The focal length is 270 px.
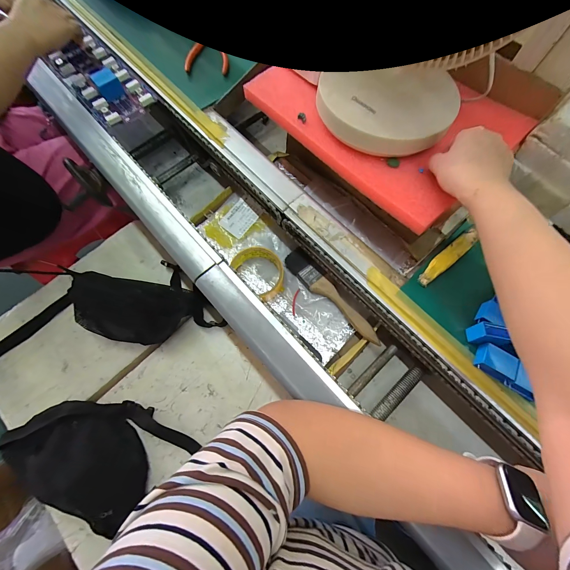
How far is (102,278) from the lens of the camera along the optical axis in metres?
0.543

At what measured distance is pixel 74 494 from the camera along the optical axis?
16.76 inches

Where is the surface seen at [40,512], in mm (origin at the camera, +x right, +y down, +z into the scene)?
(-534, 497, 593)

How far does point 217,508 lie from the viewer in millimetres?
178

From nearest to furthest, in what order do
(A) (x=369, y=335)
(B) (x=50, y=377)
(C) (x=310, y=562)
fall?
(C) (x=310, y=562) < (A) (x=369, y=335) < (B) (x=50, y=377)

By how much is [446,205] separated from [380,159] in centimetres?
10.7

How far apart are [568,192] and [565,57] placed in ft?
0.557

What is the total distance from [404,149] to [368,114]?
2.58 inches

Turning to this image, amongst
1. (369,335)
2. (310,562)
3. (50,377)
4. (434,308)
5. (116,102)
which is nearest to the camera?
(310,562)

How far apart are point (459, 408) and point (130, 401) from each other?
0.568 metres

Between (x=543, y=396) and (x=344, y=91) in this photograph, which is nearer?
(x=543, y=396)

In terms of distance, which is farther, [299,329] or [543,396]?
[299,329]

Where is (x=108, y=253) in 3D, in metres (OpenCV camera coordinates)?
(-0.421, -0.074, 0.648)

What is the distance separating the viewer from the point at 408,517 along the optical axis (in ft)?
0.751

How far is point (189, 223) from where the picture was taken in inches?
15.56

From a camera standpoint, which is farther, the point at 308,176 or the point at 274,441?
the point at 308,176

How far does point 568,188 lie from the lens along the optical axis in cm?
38.8

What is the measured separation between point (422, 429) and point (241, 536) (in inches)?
12.78

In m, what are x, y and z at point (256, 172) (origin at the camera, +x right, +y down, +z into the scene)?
(-0.044, -0.174, 0.421)

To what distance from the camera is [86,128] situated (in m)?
0.447

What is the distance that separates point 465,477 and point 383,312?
0.179 metres

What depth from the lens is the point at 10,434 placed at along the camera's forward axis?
1.585 feet

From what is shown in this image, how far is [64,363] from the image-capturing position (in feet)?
1.798
